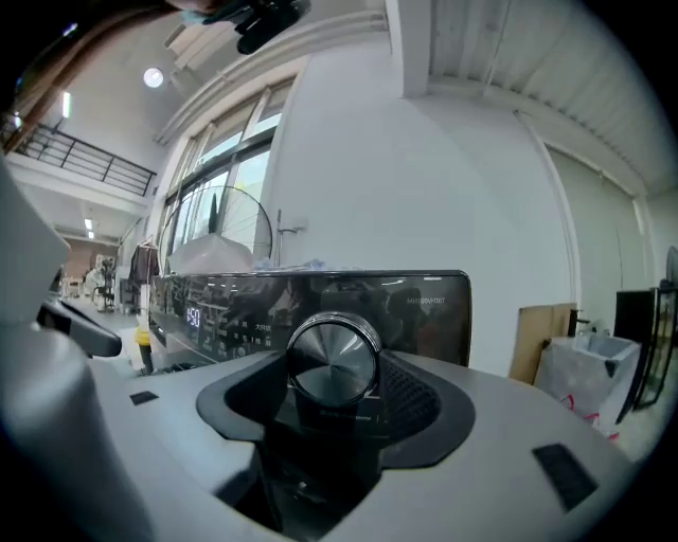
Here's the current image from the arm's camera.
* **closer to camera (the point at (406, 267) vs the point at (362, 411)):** The point at (362, 411)
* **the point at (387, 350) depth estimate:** 9.0 cm
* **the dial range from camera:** 9.1 cm
